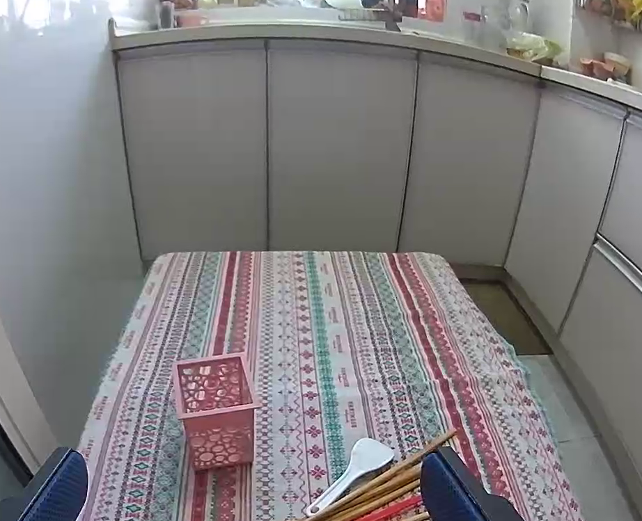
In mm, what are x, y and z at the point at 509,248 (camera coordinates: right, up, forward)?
(655, 61, 1390)

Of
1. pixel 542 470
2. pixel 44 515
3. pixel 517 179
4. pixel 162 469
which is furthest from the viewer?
pixel 517 179

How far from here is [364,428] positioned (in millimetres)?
483

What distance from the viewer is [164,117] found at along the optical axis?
1081 mm

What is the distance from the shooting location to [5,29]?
18.73 inches

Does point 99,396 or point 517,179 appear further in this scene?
point 517,179

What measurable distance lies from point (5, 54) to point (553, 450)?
3.250 feet

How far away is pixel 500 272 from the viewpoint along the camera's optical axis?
143.6cm

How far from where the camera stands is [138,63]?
0.99m

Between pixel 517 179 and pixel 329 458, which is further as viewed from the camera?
pixel 517 179

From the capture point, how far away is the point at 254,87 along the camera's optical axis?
3.514 feet

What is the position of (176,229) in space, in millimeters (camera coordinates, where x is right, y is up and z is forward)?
(-432, 101, 1245)

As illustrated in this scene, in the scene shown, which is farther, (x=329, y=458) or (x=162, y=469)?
(x=329, y=458)

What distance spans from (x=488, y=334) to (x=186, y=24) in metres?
1.36

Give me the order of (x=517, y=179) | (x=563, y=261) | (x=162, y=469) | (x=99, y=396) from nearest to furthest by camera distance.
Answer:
(x=162, y=469), (x=99, y=396), (x=563, y=261), (x=517, y=179)

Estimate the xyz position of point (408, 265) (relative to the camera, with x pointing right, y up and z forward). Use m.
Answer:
(0.175, -0.007, 0.850)

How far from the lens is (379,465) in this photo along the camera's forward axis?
1.392 ft

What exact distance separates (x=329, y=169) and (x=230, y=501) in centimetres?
97.5

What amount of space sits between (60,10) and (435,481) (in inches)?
37.96

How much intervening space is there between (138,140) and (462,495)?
121.4 centimetres

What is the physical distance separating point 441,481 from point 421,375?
19.60 inches

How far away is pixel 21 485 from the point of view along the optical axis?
368 millimetres

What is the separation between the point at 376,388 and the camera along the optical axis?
54.6 cm
